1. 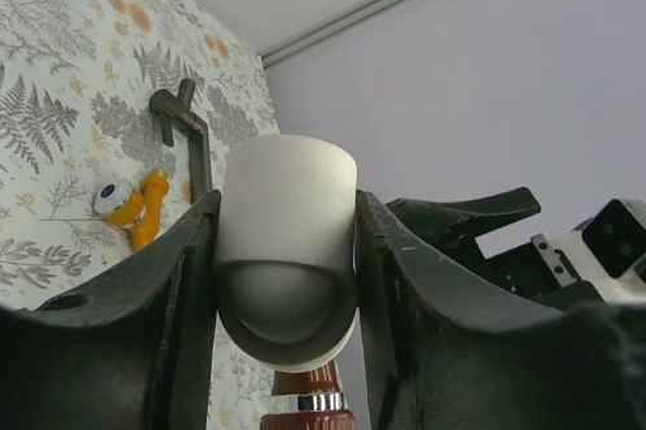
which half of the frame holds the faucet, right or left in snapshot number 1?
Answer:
Left
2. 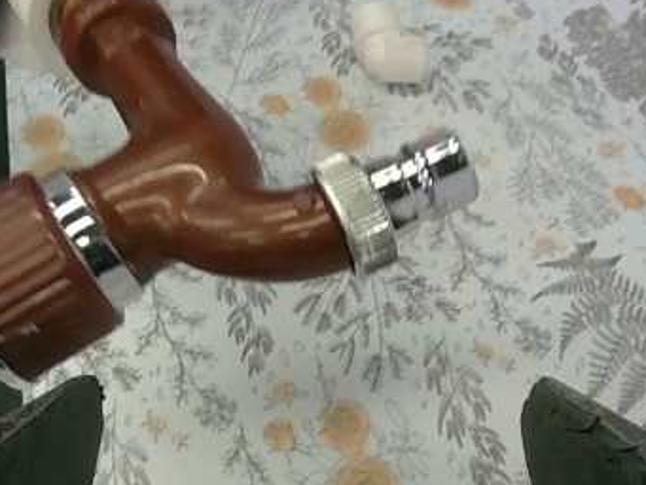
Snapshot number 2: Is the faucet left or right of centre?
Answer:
Left
